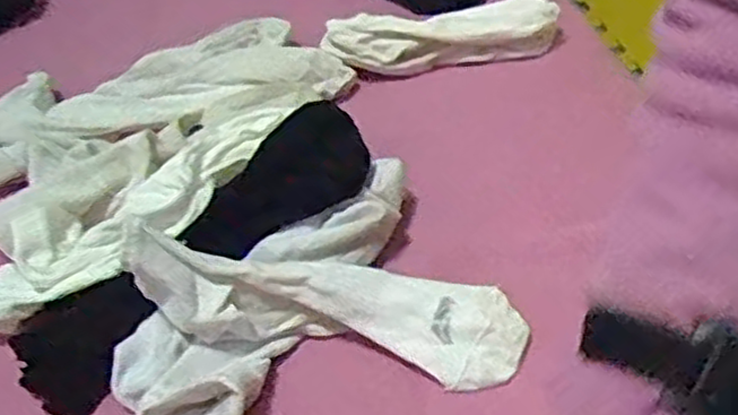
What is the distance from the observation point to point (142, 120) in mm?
668

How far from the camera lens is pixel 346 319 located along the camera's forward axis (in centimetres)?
48.1

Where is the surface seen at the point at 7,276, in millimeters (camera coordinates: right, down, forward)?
(-244, 46, 540)

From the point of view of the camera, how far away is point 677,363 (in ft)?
0.934

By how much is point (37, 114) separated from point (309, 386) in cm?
34.1

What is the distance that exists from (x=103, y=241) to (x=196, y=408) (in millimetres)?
137

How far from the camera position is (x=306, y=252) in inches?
20.41

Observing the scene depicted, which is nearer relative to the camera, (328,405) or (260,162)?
(328,405)

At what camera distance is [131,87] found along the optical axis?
2.219 ft

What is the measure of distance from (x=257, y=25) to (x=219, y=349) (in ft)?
1.138

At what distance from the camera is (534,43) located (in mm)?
673

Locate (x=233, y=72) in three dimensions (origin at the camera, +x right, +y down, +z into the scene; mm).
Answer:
(-116, -115, 694)

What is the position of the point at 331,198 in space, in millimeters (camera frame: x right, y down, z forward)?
(-25, -6, 542)

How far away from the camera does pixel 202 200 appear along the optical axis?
53.4 cm

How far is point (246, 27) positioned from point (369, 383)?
382 millimetres

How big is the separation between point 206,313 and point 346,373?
9.0 centimetres

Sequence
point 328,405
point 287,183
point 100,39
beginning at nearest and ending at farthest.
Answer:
point 328,405
point 287,183
point 100,39

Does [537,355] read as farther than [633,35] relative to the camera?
No

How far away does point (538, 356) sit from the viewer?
46.9 centimetres

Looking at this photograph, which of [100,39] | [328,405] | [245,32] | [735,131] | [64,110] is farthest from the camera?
[100,39]

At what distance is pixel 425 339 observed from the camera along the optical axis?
47.3 centimetres

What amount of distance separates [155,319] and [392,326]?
0.481 ft

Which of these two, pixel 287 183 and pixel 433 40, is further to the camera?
pixel 433 40
